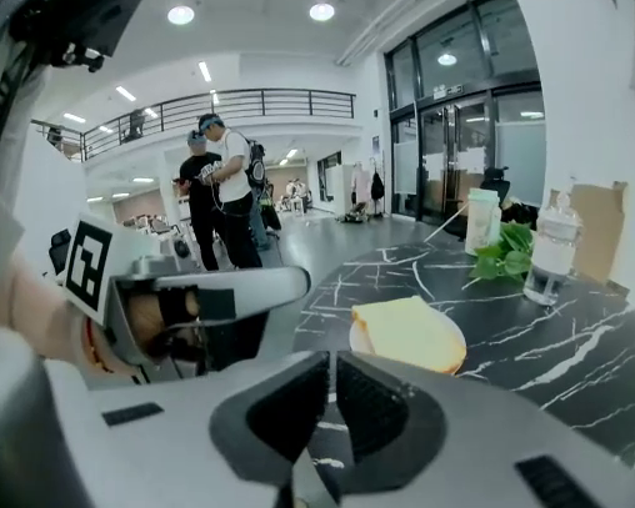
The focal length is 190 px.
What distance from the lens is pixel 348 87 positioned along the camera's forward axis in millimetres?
4146

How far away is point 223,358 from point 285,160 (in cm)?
626.2

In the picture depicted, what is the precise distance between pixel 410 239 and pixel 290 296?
313.9cm

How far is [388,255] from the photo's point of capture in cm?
52.6

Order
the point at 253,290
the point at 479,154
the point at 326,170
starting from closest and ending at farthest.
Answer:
the point at 253,290
the point at 479,154
the point at 326,170

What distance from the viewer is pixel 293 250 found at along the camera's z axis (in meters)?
2.840

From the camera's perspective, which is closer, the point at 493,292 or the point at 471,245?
the point at 493,292

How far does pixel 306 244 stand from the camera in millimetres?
3076

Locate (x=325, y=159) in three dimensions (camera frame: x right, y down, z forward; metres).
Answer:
(0.226, -2.955, 5.534)

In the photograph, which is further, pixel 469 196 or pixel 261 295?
pixel 469 196

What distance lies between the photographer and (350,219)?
14.658ft

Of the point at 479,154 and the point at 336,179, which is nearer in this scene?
the point at 479,154

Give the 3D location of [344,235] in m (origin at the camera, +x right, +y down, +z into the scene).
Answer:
(0.483, -0.340, 3.366)

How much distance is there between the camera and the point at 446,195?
10.368ft

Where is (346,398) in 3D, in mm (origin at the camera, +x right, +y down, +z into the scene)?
(15, 80, 88)

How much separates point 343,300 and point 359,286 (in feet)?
0.198

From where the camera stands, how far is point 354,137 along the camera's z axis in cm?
475.9

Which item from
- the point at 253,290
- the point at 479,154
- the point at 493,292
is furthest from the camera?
the point at 479,154

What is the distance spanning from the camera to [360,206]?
4.479m

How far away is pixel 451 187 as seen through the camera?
301.4 cm

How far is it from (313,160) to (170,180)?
4.016 metres

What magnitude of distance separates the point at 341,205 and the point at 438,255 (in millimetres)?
4627

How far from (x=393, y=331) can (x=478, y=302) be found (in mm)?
186
